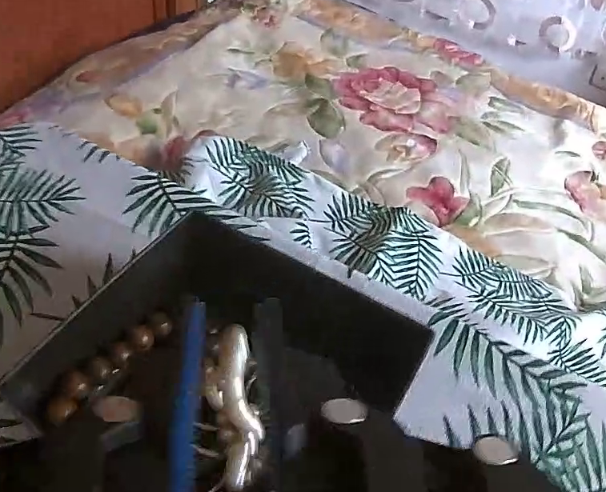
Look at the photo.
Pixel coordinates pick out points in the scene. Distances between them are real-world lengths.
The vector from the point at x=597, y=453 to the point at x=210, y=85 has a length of 86.3 cm.
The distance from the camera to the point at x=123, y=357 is 21.2 cm.
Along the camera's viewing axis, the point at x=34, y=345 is 23.4 cm out.
